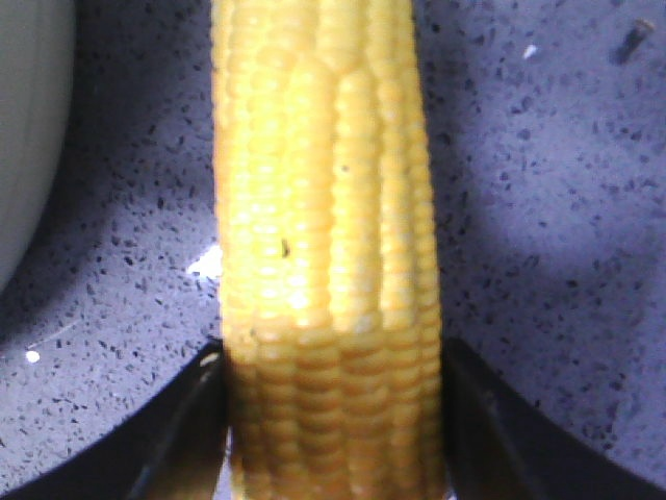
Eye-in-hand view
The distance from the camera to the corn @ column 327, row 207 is 3 inches.
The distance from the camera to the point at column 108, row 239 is 6 inches.
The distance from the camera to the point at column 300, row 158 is 3 inches.
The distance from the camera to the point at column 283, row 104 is 3 inches.
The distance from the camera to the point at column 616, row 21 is 5 inches.
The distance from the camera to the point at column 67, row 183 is 6 inches.
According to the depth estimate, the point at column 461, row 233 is 5 inches from the camera.
